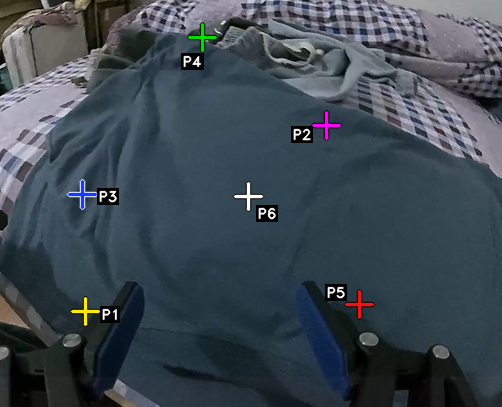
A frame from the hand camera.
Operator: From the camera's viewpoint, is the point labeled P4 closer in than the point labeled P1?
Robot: No.
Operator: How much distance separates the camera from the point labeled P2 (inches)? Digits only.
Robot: 9.1
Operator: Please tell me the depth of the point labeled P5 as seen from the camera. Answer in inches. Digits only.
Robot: 5.4
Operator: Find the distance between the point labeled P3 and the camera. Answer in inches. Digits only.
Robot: 7.5
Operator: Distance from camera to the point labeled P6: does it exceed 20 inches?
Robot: No.
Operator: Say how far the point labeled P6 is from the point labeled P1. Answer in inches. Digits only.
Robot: 5.4
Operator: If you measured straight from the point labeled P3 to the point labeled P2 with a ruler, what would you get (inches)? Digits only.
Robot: 8.7
